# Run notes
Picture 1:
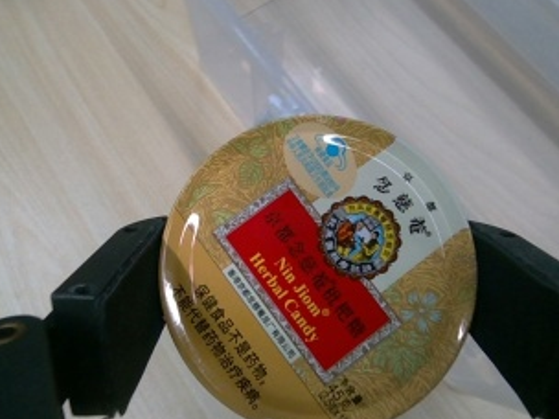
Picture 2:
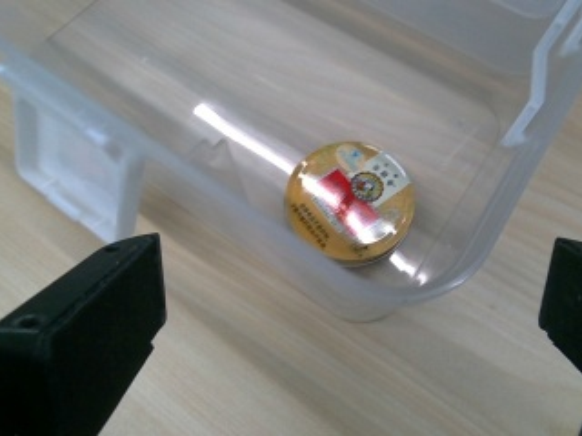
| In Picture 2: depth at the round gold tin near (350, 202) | 21.1 cm |
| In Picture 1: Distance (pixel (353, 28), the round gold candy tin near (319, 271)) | 28.2 cm |
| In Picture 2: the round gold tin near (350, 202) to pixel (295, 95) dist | 9.9 cm |
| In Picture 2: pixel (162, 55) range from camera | 28.6 cm |
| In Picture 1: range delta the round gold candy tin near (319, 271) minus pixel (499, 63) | -23.0 cm |
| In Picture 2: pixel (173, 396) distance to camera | 20.5 cm |
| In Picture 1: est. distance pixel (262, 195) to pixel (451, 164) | 23.6 cm |
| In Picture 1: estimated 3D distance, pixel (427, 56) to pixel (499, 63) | 5.5 cm |
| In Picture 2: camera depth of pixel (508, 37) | 27.9 cm |
